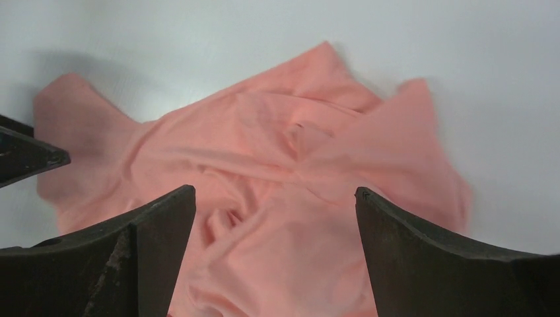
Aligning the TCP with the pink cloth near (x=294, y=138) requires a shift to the right.
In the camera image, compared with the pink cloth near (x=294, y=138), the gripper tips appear lower.
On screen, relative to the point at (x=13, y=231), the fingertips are higher.
